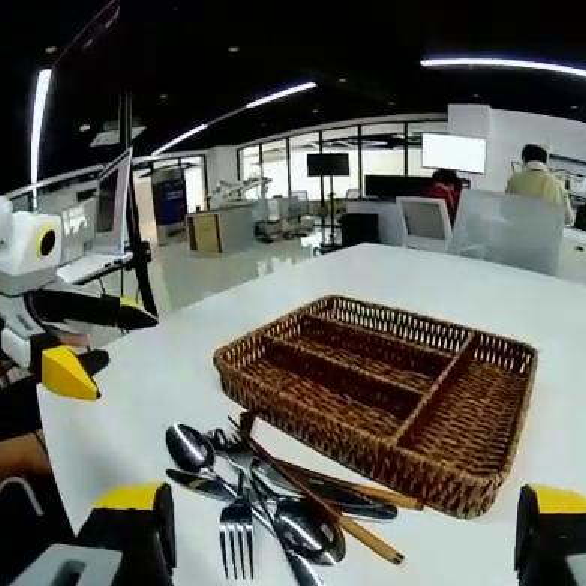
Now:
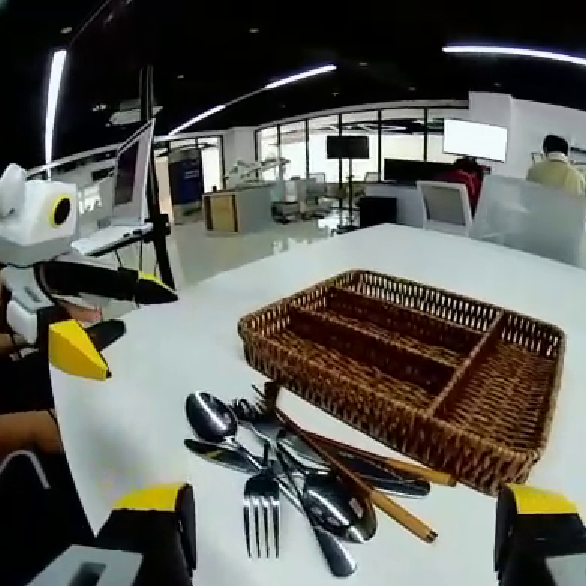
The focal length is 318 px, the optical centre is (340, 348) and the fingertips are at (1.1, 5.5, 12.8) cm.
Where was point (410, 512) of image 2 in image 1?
[377, 536]
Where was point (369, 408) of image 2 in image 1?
[337, 436]
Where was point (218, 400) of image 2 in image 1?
[195, 432]
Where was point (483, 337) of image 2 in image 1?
[452, 361]
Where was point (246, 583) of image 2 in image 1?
out of view
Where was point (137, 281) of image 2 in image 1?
[119, 307]
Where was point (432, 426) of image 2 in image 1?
[396, 454]
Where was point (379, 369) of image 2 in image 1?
[350, 396]
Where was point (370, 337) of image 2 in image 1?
[340, 367]
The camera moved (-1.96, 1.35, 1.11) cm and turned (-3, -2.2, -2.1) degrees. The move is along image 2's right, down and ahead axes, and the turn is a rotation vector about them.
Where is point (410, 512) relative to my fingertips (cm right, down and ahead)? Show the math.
Same point in image 1: (377, 536)
Lens distortion: too large to triangulate
Depth ≈ 21.0 cm
Right of the camera ≈ 5.2 cm
Down from the camera ≈ 12.3 cm
Offset = (right, down, depth) - fingertips = (5.2, 12.3, 21.0) - (1.1, 5.5, 12.8) = (4.1, 6.8, 8.2) cm
Between the fingers? no
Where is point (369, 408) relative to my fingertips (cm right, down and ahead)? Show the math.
Same point in image 1: (337, 436)
Lens distortion: small
Corrected for the turn = (337, 436) rotated by (3, 2.2, 2.1) degrees = (346, 418)
Disparity in x = 346 - 369 = -23 px
Pixels from centre = 346 - 340 = 6 px
Depth = (focal length · move right - pixels from centre · move ahead) / disparity = (318 · (-1.96) - 6 · 1.11) / (-23) = (-623.28 - 6.66) / (-23) = -629.94 / (-23) = 27.4 cm
Right of the camera ≈ 2.6 cm
Down from the camera ≈ 5.3 cm
Offset = (right, down, depth) - fingertips = (2.6, 5.3, 27.4) - (1.1, 5.5, 12.8) = (1.5, -0.2, 14.6) cm
Between the fingers? no
